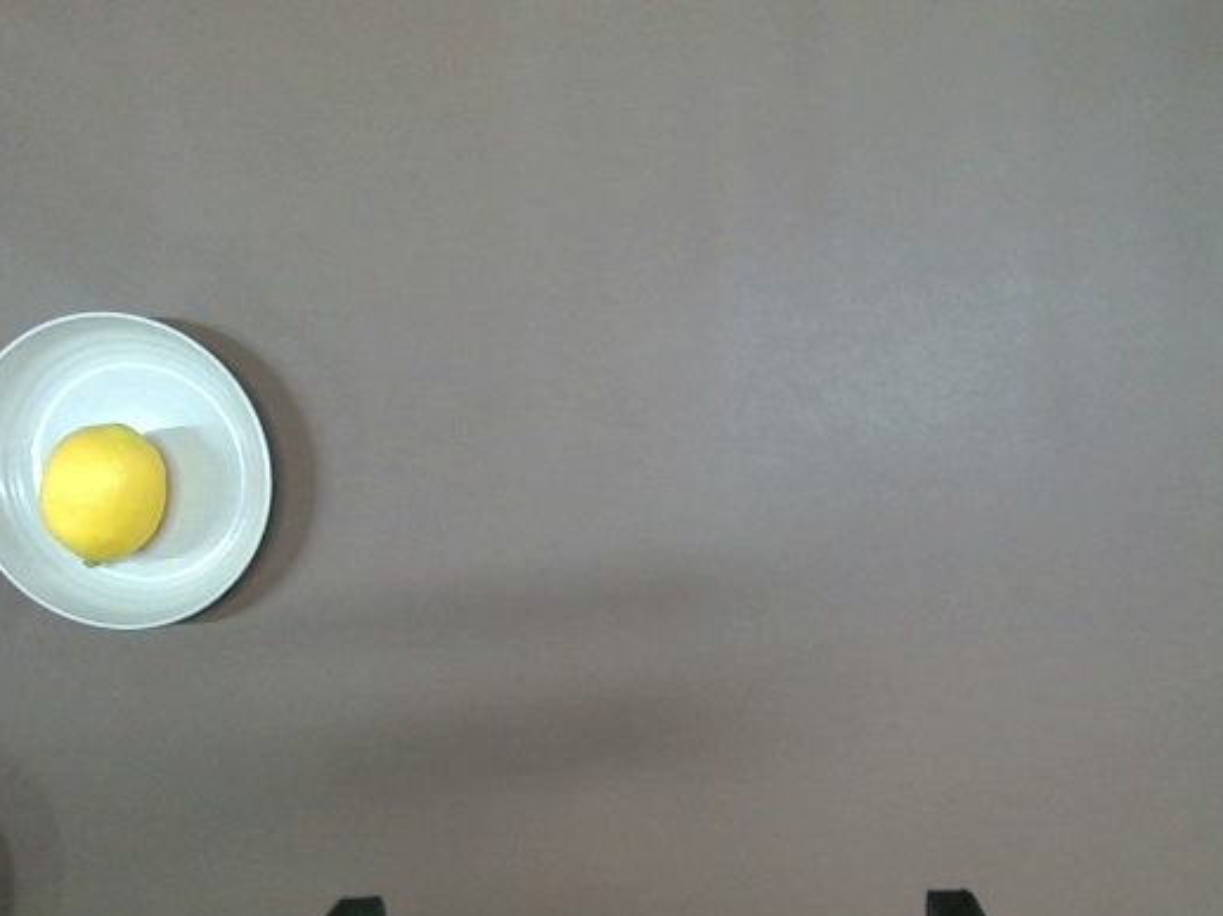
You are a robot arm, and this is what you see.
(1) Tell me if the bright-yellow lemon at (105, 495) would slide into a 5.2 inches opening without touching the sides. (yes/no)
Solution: yes
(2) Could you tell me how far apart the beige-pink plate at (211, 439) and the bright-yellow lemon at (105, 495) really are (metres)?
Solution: around 0.072 metres
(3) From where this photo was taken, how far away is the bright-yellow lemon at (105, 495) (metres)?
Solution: around 0.534 metres
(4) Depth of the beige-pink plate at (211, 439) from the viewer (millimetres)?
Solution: around 581 millimetres
